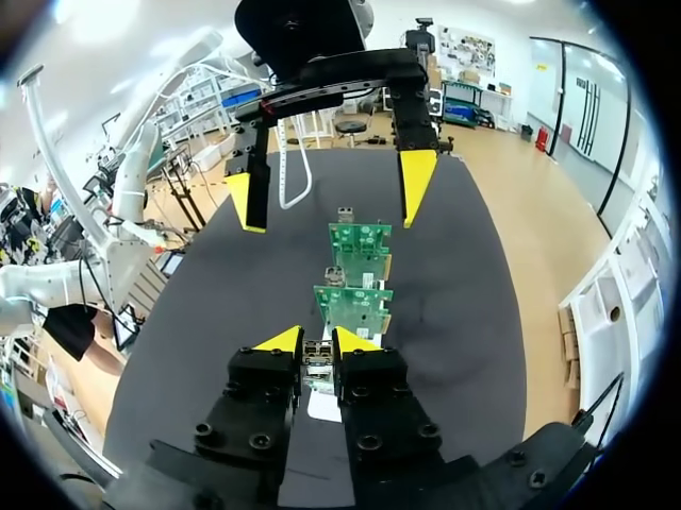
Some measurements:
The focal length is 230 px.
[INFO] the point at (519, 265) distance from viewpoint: 1.070 m
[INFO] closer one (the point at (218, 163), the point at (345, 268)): the point at (345, 268)
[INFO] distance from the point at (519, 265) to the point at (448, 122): 2.813 m
